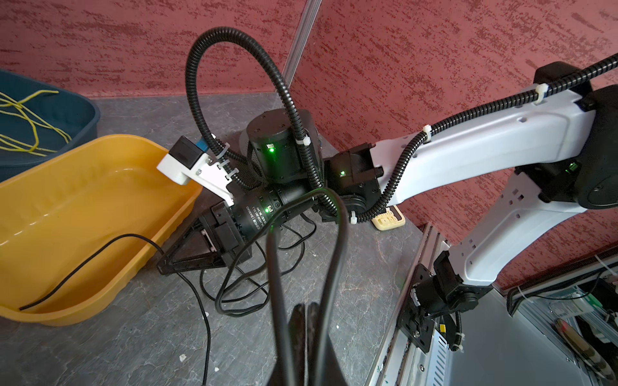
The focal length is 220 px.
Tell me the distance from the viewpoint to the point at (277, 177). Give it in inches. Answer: Close to 9.3 inches.
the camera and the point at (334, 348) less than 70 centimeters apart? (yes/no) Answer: yes
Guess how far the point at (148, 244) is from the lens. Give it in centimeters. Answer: I'd say 26.6 centimeters.
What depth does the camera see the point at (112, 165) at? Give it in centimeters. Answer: I'd estimate 35.8 centimeters.
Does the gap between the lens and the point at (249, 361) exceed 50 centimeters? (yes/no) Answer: no
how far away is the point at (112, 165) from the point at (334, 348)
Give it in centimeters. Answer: Roughly 45.9 centimeters.
